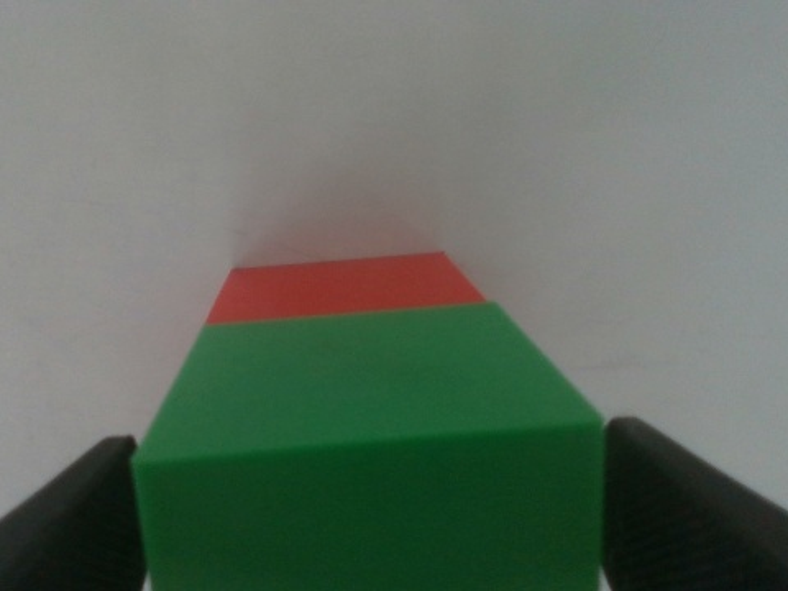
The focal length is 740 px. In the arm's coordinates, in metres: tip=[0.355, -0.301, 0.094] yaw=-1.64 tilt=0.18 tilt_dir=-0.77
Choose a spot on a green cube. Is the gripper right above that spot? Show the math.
Green cube: at (371, 452)
Spot straight below the gripper: (378, 489)
Offset right in the image: about -0.004 m
Offset up in the image: about 0.020 m
Image right, in the arm's axes = (cos(yaw), sin(yaw)) = (cos(-1.64), sin(-1.64)) = (-0.069, -0.998)
Image up, in the arm's axes = (-sin(yaw), cos(yaw)) = (0.998, -0.069)
Move = offset right * image right + offset up * image up = -0.004 * (-0.069, -0.998) + 0.020 * (0.998, -0.069) = (0.020, 0.003) m
Goal = tip + move = (0.355, -0.301) + (0.020, 0.003) = (0.375, -0.298) m
Length of the move = sqrt(0.020^2 + 0.003^2) = 0.02022 m
Lined up (within 0.02 m)? 0.02022 >= 0.02, so no
